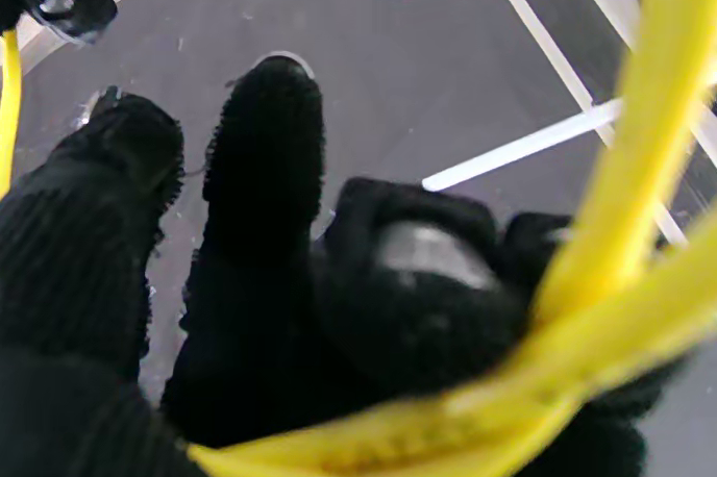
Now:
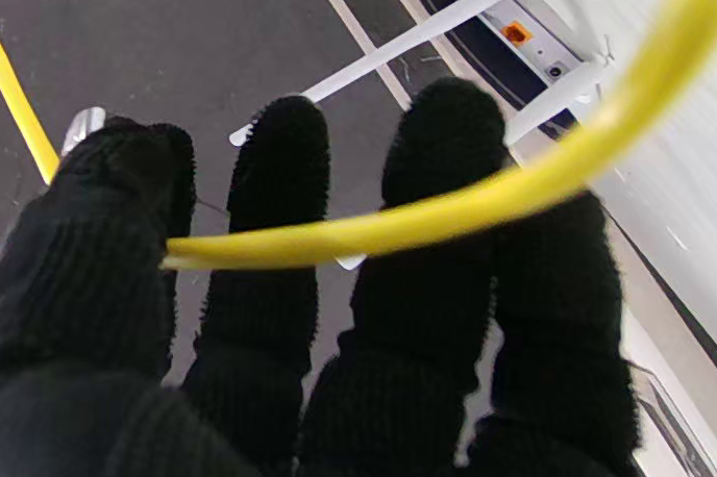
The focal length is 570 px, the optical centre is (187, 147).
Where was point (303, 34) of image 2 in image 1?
[503, 75]
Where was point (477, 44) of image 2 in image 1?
out of view
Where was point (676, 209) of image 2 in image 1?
out of view
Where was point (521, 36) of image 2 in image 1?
out of view
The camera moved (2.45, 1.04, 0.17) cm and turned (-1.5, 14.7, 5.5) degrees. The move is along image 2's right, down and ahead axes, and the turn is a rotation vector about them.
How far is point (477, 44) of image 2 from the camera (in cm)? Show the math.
In image 1: out of view, so can't triangulate
Depth ≈ 41.1 cm
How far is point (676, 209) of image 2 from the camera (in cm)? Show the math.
In image 1: out of view, so can't triangulate
Depth ≈ 35.0 cm
